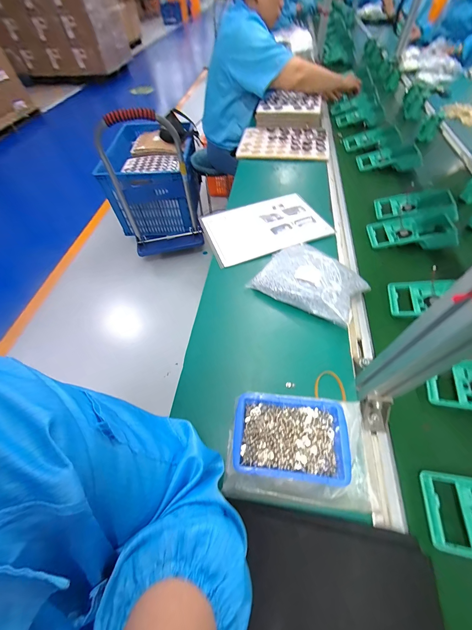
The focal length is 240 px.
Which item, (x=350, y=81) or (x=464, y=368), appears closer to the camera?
(x=464, y=368)

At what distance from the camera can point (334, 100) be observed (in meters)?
1.132

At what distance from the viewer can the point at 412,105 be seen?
994mm

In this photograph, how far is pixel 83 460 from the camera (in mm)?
183

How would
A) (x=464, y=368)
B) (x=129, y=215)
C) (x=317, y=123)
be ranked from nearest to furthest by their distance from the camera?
(x=464, y=368), (x=317, y=123), (x=129, y=215)

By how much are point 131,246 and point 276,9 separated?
133.8 cm

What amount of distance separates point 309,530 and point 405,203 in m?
0.763

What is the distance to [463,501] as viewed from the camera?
30.9cm

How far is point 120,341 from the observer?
1863 millimetres

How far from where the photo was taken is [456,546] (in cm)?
29.1

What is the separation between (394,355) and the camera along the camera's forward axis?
0.988ft

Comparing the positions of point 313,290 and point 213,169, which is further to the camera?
point 213,169

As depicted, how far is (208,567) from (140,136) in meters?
1.997

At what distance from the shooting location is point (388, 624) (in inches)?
9.78

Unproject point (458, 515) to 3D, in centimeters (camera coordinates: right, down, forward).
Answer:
(27.9, 25.2, 30.6)

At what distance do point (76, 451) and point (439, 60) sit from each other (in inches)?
87.32

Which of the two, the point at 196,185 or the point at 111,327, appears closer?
the point at 196,185

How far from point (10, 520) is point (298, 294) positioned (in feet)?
1.478

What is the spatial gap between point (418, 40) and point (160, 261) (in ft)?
7.483

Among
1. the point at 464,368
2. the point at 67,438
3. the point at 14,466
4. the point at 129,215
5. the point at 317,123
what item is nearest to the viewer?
the point at 14,466

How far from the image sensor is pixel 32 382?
174mm

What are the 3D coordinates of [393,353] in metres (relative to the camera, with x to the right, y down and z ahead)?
(0.197, 0.048, 0.304)

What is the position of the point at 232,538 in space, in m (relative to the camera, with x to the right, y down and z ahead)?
(-0.003, 0.176, 0.192)
